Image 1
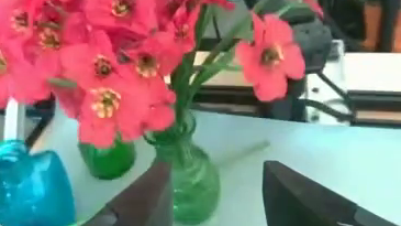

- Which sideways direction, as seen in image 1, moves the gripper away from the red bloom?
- Right.
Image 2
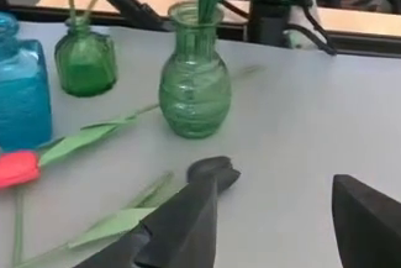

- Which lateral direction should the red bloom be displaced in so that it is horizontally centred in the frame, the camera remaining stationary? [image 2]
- Right.
